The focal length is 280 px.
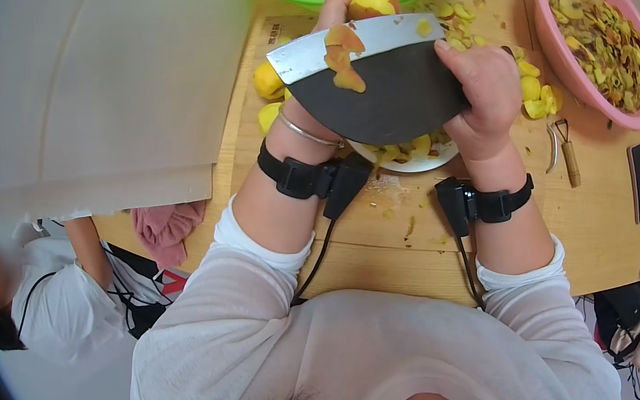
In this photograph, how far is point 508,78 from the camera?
17.9cm

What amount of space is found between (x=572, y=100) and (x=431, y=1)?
291mm

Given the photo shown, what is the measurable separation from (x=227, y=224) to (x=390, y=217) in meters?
0.197

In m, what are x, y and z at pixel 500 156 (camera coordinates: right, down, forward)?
(0.177, -0.042, 0.230)

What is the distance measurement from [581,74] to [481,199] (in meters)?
0.237

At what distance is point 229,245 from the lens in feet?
0.929

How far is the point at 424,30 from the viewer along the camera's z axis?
18.3cm

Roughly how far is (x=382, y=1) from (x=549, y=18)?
0.895 ft

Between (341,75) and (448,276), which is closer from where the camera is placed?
(341,75)

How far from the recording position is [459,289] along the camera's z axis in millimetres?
344

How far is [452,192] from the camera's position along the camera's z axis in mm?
285

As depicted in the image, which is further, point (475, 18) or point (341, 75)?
point (475, 18)

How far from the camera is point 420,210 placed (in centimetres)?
33.5

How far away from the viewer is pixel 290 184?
25.5cm

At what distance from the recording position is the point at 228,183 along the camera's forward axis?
0.393 meters

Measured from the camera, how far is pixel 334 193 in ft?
0.897

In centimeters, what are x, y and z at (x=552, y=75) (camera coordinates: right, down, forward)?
(36.1, -19.6, 29.0)

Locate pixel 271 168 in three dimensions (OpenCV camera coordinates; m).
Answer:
(-0.046, -0.029, 0.259)

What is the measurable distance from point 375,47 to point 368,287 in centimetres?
30.1

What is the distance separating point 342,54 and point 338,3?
0.200 ft

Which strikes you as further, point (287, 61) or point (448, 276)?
point (448, 276)
